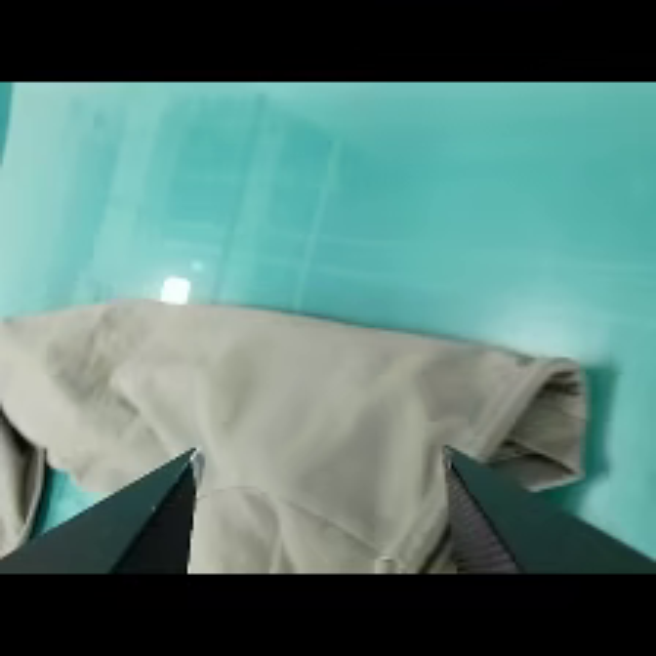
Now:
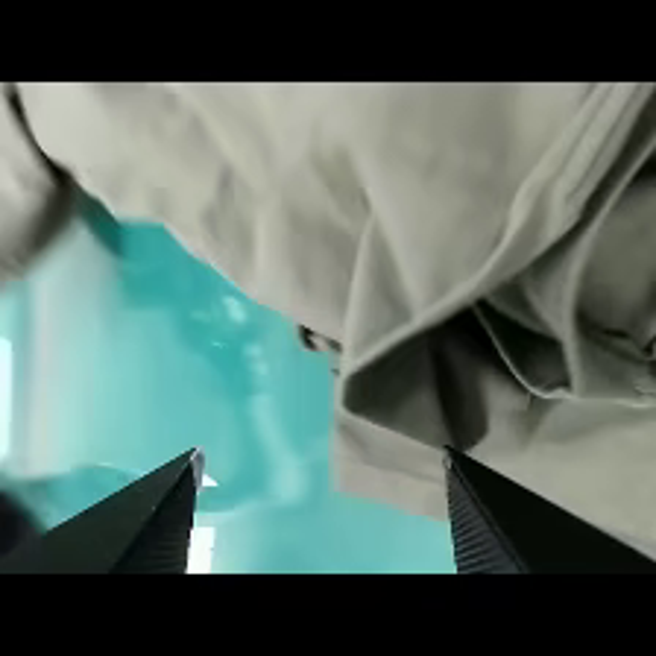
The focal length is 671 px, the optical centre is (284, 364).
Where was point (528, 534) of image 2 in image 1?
on the gripper
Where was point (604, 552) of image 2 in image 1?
on the gripper
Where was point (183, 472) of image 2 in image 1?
on the gripper
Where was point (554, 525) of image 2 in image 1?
on the gripper
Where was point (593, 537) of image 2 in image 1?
on the gripper
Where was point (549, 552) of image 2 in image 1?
on the gripper
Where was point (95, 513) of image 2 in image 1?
on the gripper
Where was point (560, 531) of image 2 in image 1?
on the gripper
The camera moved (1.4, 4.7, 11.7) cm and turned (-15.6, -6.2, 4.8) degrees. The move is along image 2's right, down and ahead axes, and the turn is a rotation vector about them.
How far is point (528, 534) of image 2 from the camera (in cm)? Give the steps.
In image 1: it moves with the camera, so can't triangulate
Depth by eye ≈ 11.8 cm
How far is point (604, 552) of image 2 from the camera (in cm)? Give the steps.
In image 1: it moves with the camera, so can't triangulate
Depth by eye ≈ 10.9 cm
